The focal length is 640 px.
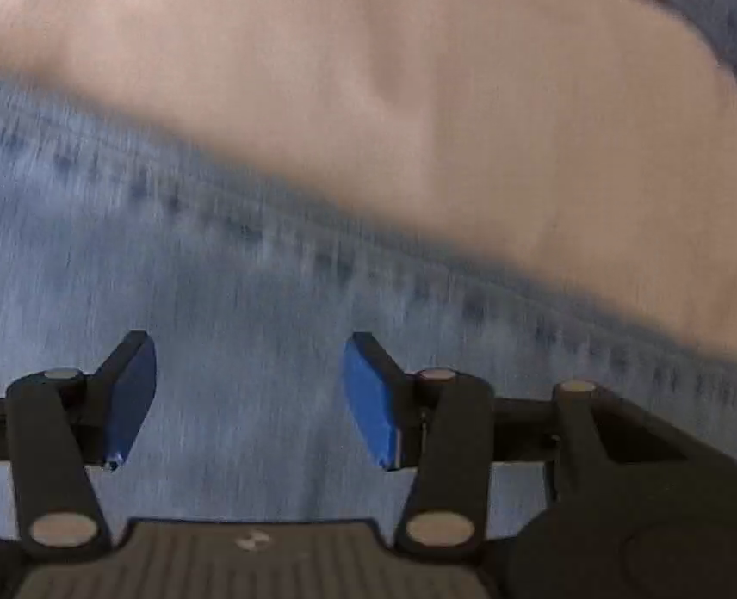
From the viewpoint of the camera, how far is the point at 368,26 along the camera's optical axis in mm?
240

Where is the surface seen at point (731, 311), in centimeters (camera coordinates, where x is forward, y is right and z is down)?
(30.3, 19.3, 1.4)

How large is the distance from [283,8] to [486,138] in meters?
0.10

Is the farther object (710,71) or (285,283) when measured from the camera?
(710,71)

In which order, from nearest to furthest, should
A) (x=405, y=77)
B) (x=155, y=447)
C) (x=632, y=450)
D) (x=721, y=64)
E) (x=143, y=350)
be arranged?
(x=632, y=450) → (x=143, y=350) → (x=155, y=447) → (x=405, y=77) → (x=721, y=64)

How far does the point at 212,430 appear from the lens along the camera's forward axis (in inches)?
8.08

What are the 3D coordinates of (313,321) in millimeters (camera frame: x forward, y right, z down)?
(216, -18, 7)

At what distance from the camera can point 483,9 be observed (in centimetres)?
26.4

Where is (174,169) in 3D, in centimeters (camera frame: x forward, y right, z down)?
(20.4, -6.4, -4.3)

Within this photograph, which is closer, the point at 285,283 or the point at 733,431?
the point at 285,283

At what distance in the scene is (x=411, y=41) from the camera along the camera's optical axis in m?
0.25

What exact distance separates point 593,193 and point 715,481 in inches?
8.49

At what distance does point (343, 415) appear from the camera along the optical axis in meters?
0.22

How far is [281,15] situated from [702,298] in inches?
9.48

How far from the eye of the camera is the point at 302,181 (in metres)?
0.22

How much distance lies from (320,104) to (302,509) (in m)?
0.14

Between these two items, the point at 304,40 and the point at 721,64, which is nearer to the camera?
the point at 304,40

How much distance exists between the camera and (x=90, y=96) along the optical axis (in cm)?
20.0

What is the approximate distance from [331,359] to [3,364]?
0.361ft

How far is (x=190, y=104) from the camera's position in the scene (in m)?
0.21

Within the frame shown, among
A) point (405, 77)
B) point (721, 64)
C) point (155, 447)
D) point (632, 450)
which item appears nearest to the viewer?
point (632, 450)

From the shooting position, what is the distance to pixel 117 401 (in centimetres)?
10.2

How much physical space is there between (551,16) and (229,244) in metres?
0.19
